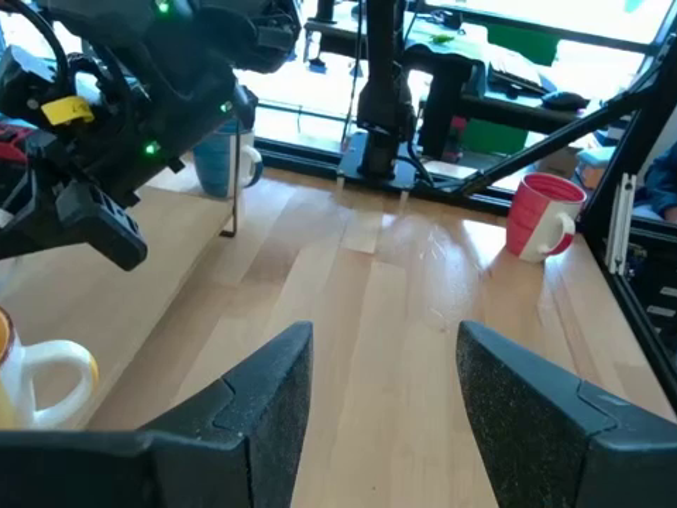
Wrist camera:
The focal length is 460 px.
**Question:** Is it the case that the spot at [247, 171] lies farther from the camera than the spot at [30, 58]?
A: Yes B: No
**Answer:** A: Yes

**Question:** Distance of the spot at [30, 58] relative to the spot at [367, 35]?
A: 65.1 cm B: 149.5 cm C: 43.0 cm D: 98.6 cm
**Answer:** C: 43.0 cm

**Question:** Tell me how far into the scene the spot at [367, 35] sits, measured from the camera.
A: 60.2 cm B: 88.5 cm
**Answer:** A: 60.2 cm

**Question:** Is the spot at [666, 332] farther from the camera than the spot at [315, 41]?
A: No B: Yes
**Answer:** A: No

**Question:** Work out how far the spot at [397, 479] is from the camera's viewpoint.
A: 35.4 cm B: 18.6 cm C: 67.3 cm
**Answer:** A: 35.4 cm

